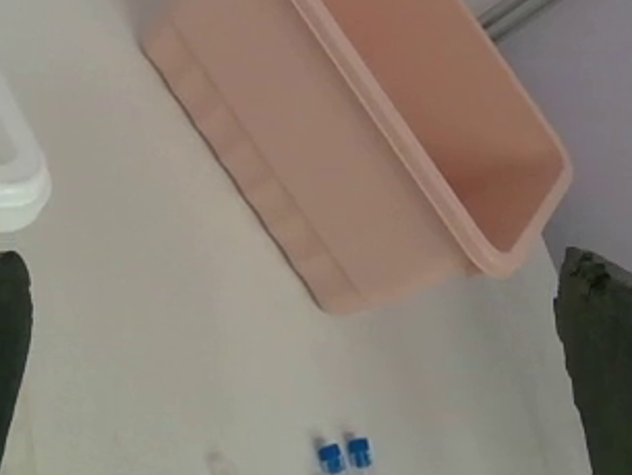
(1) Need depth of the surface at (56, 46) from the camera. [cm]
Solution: 55.4cm.
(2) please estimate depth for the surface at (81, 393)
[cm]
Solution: 46.2cm.
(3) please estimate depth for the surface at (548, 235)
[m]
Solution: 1.000m.
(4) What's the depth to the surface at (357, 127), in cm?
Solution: 53.9cm.
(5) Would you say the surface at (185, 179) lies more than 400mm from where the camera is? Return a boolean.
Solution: True
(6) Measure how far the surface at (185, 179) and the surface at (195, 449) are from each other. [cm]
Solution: 17.8cm.
